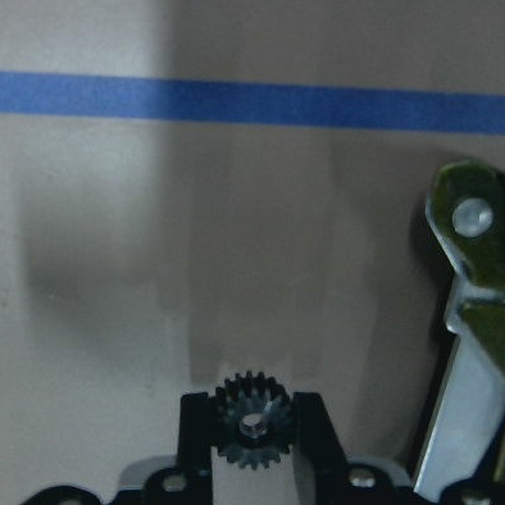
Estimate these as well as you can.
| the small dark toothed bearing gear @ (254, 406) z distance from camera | 0.15 metres |
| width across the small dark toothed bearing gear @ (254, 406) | 0.02 metres |
